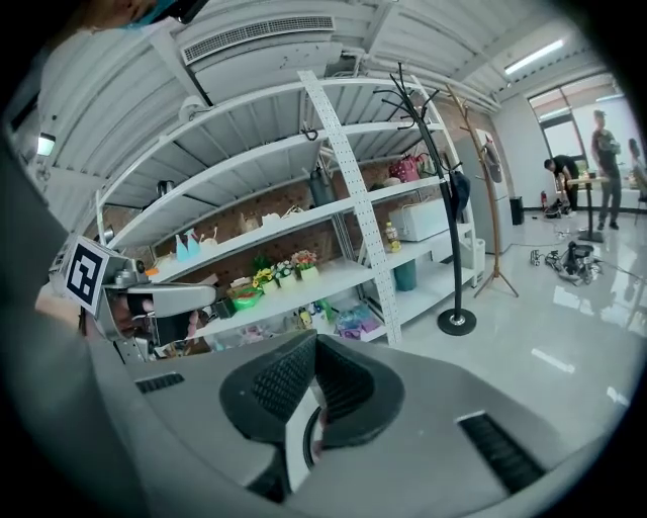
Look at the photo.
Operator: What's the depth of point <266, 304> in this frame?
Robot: 0.894 metres.
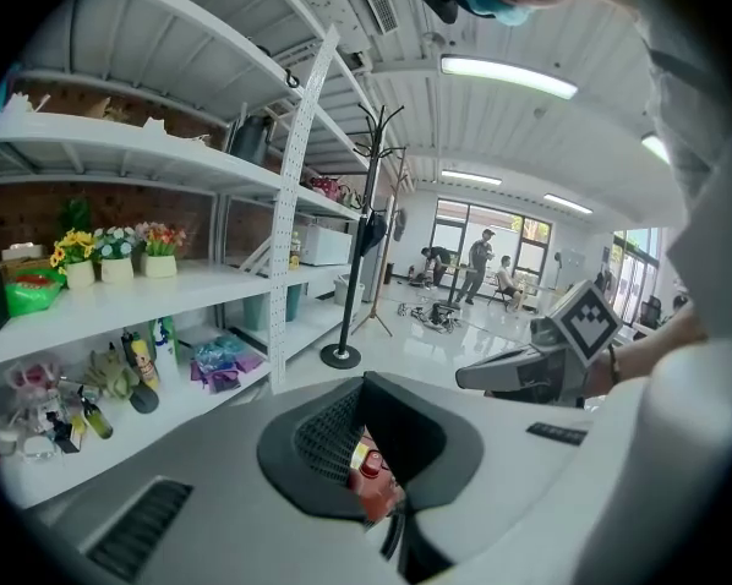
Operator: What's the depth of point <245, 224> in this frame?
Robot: 1.133 metres.
